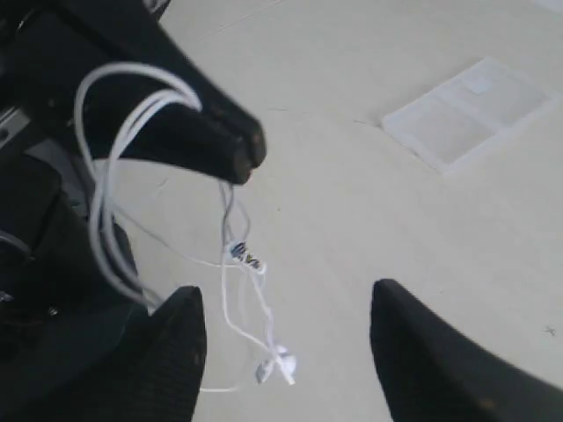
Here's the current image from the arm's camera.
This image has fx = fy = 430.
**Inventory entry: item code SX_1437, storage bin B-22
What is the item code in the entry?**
The item code is SX_1437.

**how far away is pixel (367, 354) from the camera in this shot
In cm, please. No need to be exact. Tell me briefly.**
Its depth is about 40 centimeters.

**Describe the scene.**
A thin white cord is looped over a black mechanical part on the left and hangs down over a pale surface. A pale, flat, translucent-looking object lies at the upper right. Two dark gripper fingers reach in from the bottom edge.

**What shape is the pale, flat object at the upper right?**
It is rectangular.

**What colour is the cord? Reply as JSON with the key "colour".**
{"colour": "white"}

